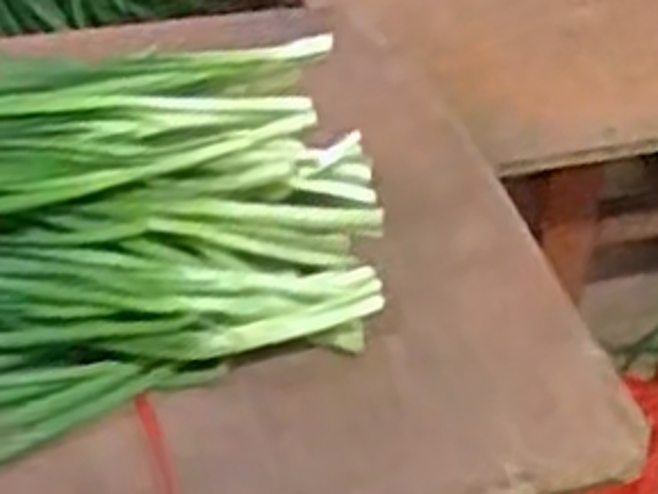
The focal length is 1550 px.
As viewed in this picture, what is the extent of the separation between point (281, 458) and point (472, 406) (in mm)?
86

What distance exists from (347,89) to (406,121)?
0.034 meters

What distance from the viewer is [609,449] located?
638mm

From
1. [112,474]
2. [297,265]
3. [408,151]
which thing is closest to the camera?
[112,474]

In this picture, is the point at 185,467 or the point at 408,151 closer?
the point at 185,467

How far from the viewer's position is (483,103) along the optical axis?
87.5 centimetres

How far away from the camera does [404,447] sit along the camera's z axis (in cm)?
64.6

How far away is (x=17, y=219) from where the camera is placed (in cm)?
65.5

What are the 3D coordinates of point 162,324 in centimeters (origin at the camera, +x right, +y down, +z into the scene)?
(-6.7, 3.1, 64.2)

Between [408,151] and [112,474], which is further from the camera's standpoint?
[408,151]

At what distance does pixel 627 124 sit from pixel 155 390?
351 mm

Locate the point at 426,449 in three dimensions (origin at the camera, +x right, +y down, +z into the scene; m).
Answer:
(0.040, 0.083, 0.646)

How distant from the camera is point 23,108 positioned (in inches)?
25.96

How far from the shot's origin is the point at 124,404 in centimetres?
64.4

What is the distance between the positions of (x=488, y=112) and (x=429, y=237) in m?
0.159

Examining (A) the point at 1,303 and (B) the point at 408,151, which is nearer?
(A) the point at 1,303

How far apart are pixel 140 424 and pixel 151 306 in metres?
0.049

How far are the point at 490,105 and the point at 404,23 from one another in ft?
0.271

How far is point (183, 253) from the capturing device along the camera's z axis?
2.184 feet

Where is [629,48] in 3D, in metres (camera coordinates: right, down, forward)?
(0.181, -0.119, 0.923)

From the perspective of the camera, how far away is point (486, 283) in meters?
0.717

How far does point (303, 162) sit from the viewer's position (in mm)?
678

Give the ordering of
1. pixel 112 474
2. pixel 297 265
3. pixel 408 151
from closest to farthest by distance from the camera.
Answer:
pixel 112 474
pixel 297 265
pixel 408 151
